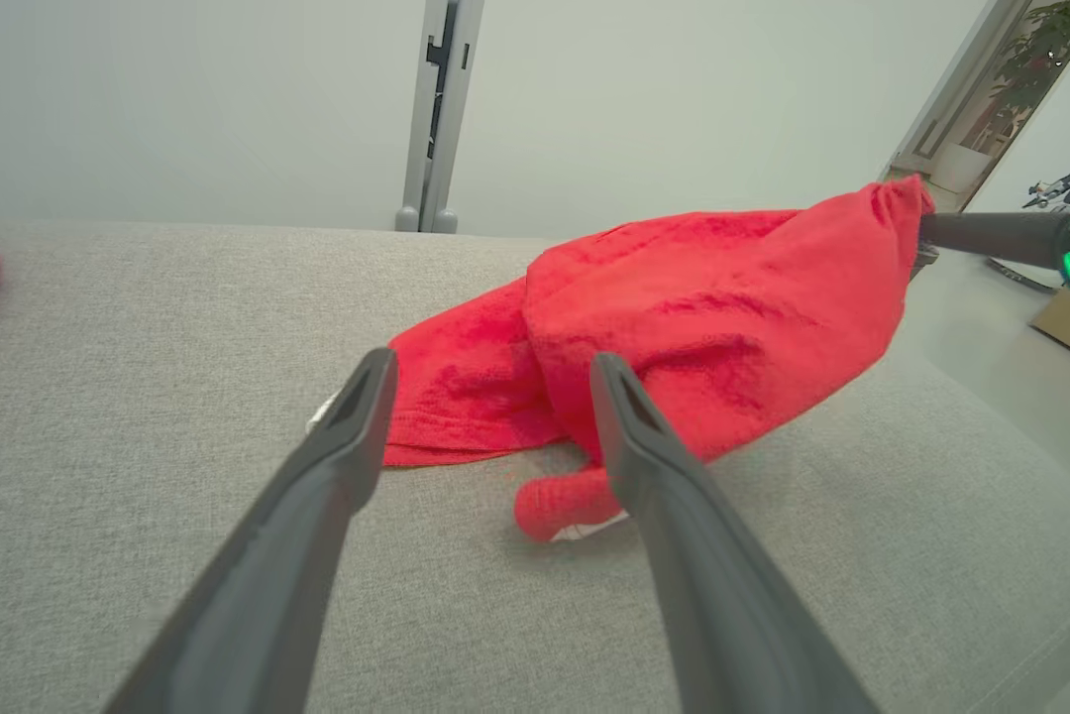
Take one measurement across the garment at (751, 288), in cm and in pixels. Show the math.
Physical size ≈ 29.9 cm
Edges: (436, 463), (925, 193)
Size in pixels = sqrt((925 - 436)^2 + (463 - 193)^2) = 559 px
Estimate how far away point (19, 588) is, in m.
0.170
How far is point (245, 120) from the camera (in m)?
0.677
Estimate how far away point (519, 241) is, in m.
0.522
